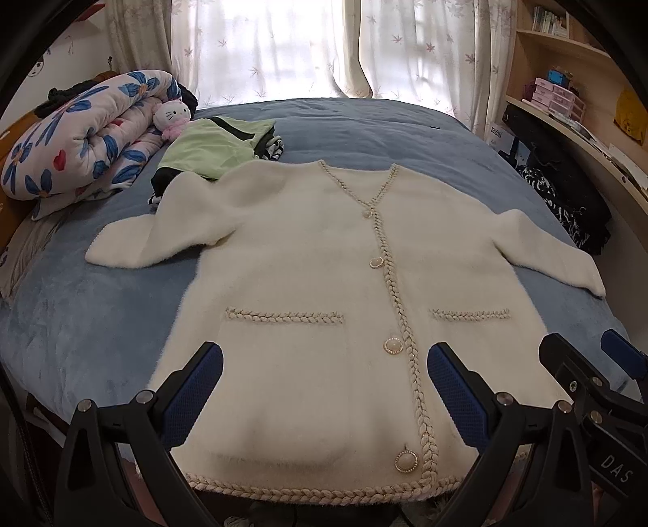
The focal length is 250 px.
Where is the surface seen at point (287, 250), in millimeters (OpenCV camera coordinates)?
(-52, -37, 369)

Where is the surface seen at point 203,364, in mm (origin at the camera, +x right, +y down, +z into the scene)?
(-49, 36, 89)

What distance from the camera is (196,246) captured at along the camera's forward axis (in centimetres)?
38.5

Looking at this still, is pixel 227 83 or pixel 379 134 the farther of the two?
pixel 227 83

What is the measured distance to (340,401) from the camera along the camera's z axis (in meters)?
0.22

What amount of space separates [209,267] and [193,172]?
251mm

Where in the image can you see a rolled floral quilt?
(77, 134)

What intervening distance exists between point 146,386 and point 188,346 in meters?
0.08

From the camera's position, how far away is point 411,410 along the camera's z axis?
0.20 m

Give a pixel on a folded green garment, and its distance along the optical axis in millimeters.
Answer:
(211, 146), 508 millimeters

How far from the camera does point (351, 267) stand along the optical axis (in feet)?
1.15

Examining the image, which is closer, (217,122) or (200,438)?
(200,438)

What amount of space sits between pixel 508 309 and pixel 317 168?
479mm

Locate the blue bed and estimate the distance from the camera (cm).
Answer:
[364,125], 74.3 cm

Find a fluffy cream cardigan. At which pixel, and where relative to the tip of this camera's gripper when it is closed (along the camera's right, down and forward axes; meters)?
(307, 259), offset (-0.022, -0.058, 0.228)

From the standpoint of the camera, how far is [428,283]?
0.33m

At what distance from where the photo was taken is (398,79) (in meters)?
0.98

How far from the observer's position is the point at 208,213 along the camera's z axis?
0.39 m

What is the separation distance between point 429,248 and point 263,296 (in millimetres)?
268

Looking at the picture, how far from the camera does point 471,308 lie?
0.994ft

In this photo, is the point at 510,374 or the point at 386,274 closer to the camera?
the point at 510,374

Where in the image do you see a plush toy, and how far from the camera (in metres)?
[172,115], 0.660 metres
